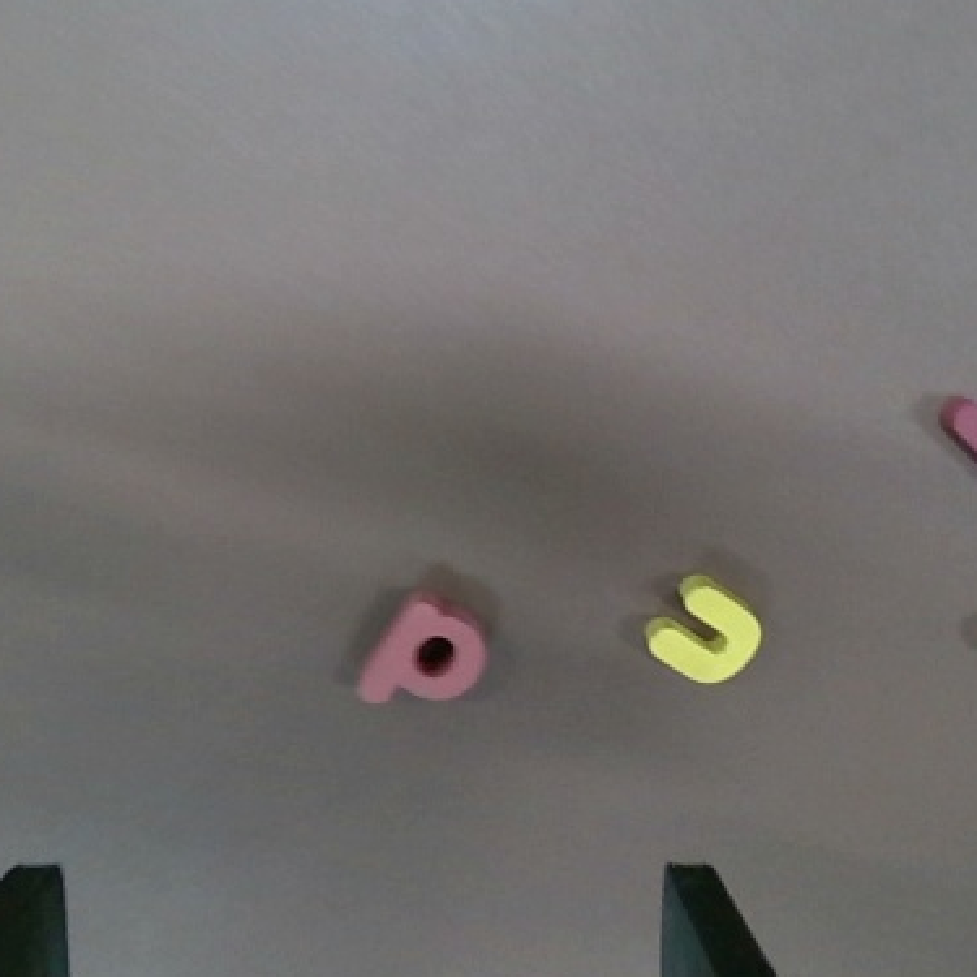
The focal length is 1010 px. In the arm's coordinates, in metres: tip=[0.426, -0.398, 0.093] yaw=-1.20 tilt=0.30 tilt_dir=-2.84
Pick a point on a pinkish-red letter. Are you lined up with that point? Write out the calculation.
Pinkish-red letter: at (418, 644)
Spot straight below the gripper: (396, 597)
Offset right in the picture: about 0.005 m
Offset up in the picture: about -0.010 m
Picture right, in the arm's axes = (cos(yaw), sin(yaw)) = (cos(-1.20), sin(-1.20)) = (0.362, -0.932)
Picture up, in the arm's axes = (-sin(yaw), cos(yaw)) = (0.932, 0.362)
Move = offset right * picture right + offset up * picture up = 0.005 * (0.362, -0.932) + (-0.010) * (0.932, 0.362) = (-0.008, -0.008) m
Target = tip + move = (0.426, -0.398) + (-0.008, -0.008) = (0.418, -0.406) m
Distance to move = sqrt((-0.008)^2 + (-0.008)^2) = 0.011 m
Lined up (within 0.02 m)? 0.011 < 0.02, so yes
